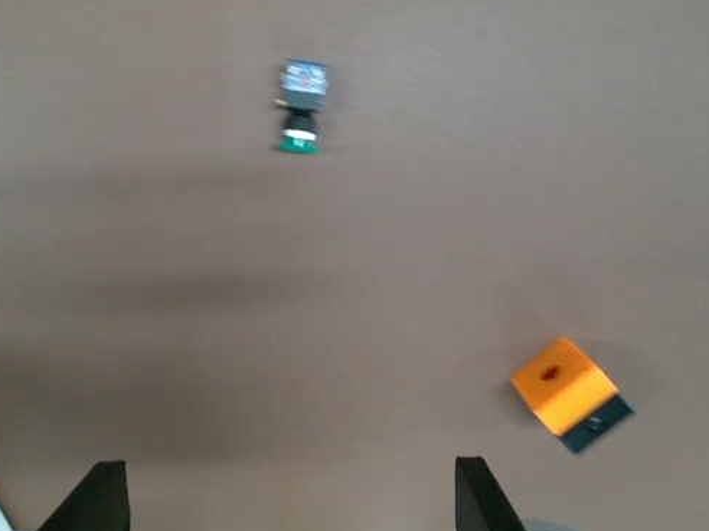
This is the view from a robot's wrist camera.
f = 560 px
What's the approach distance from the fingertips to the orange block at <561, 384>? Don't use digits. Thirty-five centimetres
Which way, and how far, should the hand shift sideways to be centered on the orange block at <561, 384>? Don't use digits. Right twenty-three centimetres
